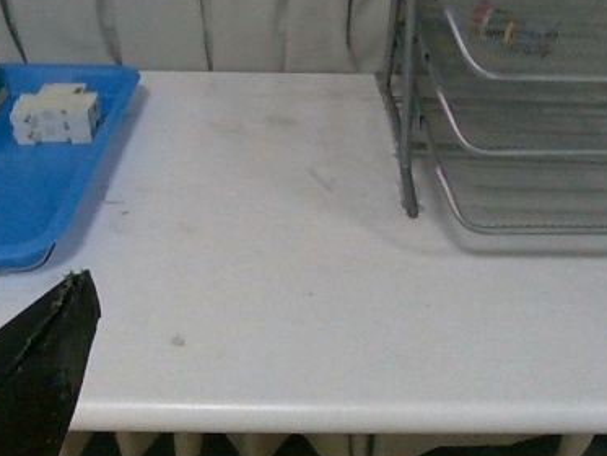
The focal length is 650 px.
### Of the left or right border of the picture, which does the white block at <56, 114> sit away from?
right

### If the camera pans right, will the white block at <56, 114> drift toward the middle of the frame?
no

